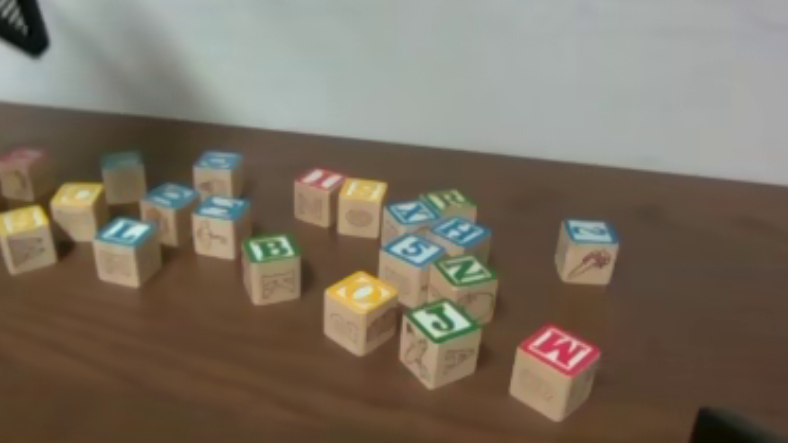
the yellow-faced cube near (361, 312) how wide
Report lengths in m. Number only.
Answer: 0.040
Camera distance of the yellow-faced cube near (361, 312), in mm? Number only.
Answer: 364
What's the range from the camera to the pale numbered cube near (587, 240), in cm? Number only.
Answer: 42.6
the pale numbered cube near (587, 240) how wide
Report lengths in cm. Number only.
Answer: 3.6
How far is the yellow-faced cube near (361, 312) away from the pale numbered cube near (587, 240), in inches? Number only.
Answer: 6.4
